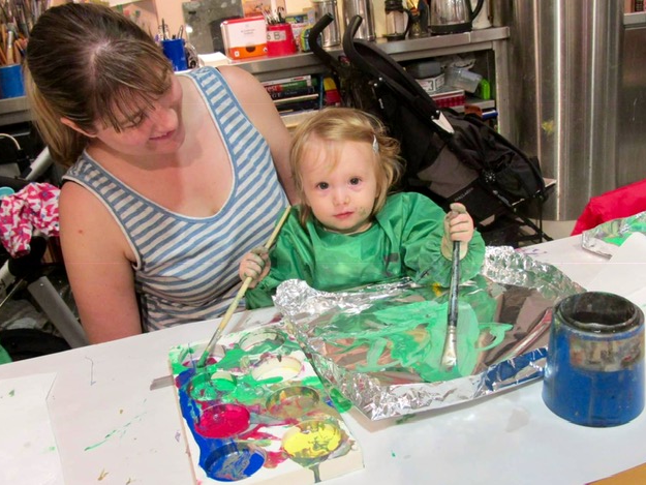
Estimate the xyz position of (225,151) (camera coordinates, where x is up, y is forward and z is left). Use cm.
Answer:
(15, 107, 16)

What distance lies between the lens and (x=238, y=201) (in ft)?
3.41

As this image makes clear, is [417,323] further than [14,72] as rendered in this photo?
No

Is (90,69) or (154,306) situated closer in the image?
(90,69)

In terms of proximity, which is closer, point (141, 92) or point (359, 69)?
point (141, 92)

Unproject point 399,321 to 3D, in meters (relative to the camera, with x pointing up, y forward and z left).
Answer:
(-0.09, 0.76, -0.09)

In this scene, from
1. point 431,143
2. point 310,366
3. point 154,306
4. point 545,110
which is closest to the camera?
point 310,366

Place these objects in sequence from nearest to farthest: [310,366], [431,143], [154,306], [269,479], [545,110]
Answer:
[269,479], [310,366], [154,306], [431,143], [545,110]

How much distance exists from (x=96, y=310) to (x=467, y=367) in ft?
2.04

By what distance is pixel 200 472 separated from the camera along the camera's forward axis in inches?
22.9

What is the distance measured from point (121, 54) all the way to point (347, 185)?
0.34 m

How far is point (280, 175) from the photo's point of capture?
3.75 feet

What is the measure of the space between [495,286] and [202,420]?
1.29ft

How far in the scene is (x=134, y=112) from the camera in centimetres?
84

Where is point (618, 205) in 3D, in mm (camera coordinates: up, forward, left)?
(62, 1067, -491)

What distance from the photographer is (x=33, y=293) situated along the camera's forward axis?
1.28m

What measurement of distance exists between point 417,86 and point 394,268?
0.81 metres

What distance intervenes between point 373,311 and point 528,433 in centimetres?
26

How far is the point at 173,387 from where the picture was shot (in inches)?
29.0

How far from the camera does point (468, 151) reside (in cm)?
166

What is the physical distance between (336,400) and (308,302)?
191 mm

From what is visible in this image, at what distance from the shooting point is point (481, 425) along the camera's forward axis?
61 centimetres

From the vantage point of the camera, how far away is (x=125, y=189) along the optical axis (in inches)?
38.7
